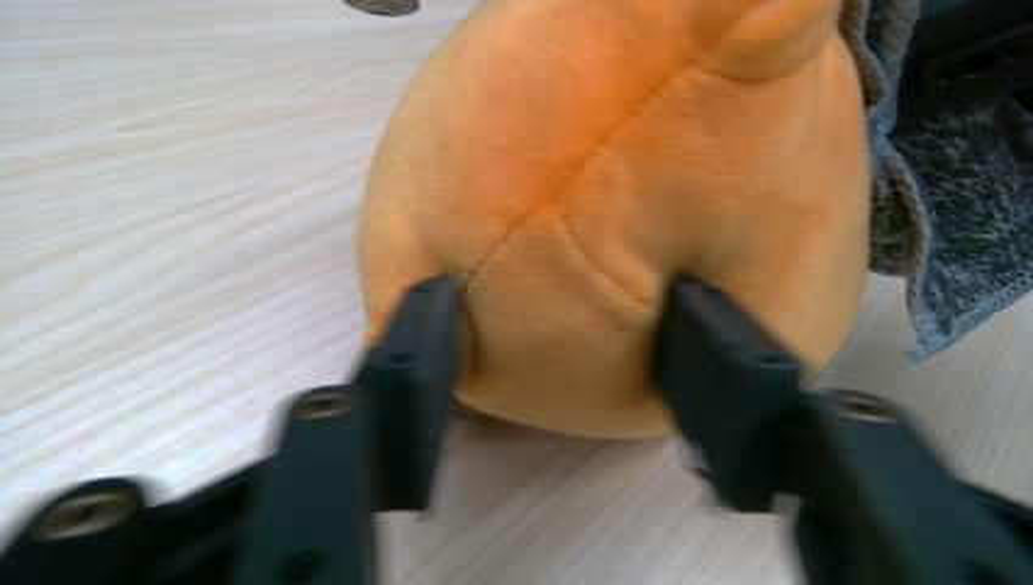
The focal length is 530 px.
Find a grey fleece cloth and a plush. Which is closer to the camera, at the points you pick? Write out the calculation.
Grey fleece cloth: pixel (951, 166), depth ~ 12.3 cm
Plush: pixel (622, 149), depth ~ 8.6 cm
Comparison: 8.6 < 12.3
Closer: plush
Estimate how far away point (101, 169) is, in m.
0.191
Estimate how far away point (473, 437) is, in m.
0.152
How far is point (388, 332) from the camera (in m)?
0.079
